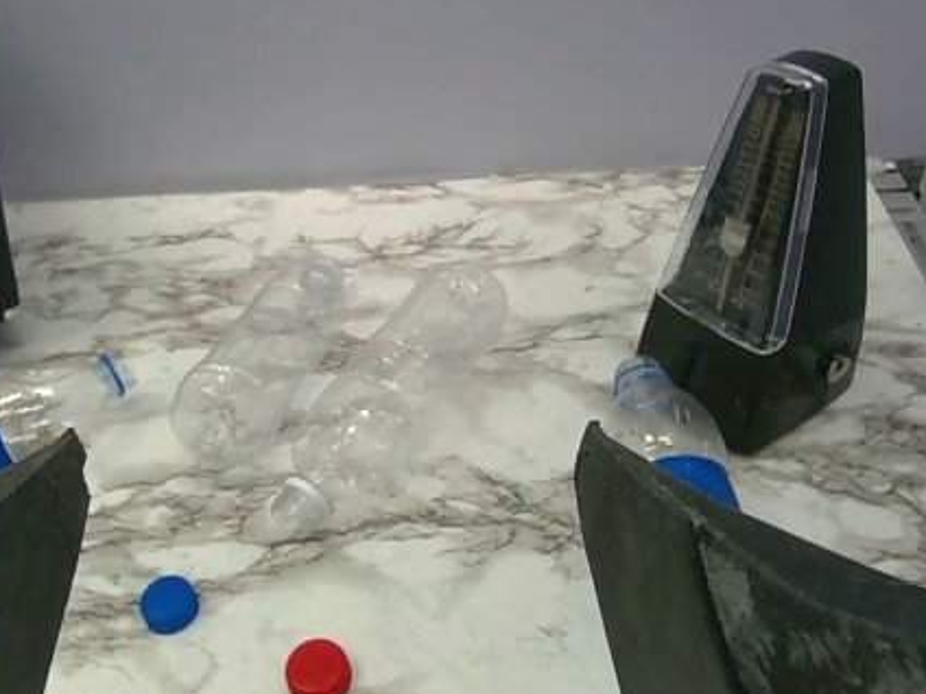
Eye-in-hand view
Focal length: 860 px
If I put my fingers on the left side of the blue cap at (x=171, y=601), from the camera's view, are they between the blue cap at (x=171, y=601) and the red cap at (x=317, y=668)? No
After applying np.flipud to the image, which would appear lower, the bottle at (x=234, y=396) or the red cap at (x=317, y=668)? The bottle
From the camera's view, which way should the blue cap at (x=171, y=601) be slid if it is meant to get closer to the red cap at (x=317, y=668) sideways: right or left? Right
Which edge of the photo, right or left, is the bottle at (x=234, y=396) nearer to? Left
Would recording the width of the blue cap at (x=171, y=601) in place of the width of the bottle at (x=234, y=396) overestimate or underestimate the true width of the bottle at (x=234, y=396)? Underestimate
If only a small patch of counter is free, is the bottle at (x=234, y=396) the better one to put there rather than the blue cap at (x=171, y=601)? No
